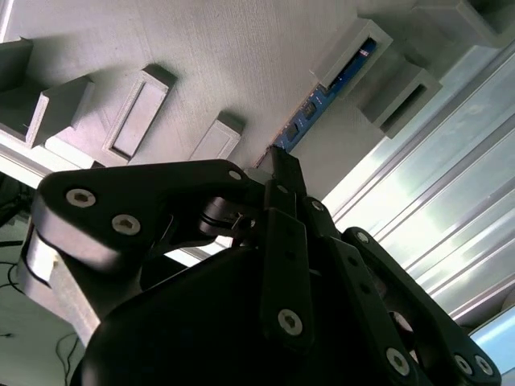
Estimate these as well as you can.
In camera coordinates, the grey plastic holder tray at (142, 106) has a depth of 179 mm.
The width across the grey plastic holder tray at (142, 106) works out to 18 mm.
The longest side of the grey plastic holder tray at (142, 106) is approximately 60 mm.
